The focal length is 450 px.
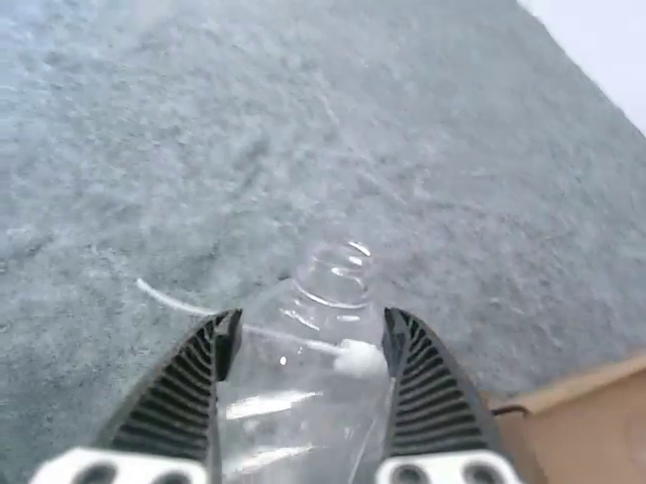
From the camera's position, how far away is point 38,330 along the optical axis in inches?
7.78

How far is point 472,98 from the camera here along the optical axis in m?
0.337

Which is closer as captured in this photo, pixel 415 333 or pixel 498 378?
pixel 415 333

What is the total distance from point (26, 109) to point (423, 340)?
244mm

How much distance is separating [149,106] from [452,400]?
0.236m

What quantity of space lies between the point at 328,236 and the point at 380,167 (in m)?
0.061

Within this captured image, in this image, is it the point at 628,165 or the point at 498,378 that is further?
the point at 628,165

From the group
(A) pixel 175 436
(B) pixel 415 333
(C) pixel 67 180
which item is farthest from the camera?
(C) pixel 67 180

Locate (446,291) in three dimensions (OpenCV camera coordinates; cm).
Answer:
(6.4, 2.7, 25.2)

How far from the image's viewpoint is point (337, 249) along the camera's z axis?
246 millimetres

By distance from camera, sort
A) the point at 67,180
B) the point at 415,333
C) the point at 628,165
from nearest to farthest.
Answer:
the point at 415,333 → the point at 67,180 → the point at 628,165

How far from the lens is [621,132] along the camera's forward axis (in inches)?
14.44

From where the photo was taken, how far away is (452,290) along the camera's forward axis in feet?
0.832

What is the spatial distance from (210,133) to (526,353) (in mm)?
213

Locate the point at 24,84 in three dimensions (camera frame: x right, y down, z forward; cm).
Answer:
(-16.8, -8.7, 24.8)

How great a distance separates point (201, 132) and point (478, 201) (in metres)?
0.174

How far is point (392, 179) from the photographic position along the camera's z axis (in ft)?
0.909

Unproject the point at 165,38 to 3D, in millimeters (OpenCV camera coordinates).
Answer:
(-104, -127, 284)

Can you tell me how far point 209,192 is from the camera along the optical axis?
0.243 m

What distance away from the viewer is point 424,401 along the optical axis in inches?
3.73

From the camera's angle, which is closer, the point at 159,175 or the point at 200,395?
the point at 200,395

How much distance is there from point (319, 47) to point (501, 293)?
0.202 metres

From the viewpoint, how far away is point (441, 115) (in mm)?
318
